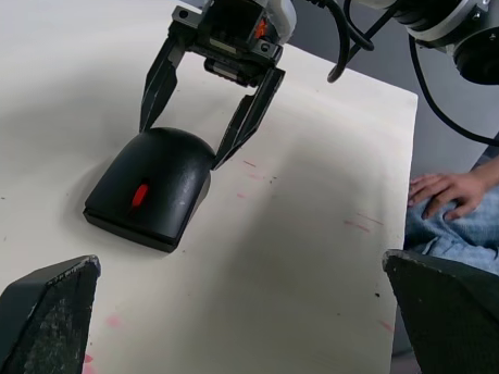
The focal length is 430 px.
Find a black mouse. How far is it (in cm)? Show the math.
Location: (142, 200)
Endpoints: (111, 164), (196, 203)
Apparent size = sqrt((196 - 111)^2 + (203 - 164)^2) = 94 px
Physical size: about 6.0 cm
Distance = focal length * physical size / apparent size = 430 * 6.0 / 94 = 27.4 cm
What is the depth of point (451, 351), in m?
0.078
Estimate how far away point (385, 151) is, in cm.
46.8
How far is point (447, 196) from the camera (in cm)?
89.8
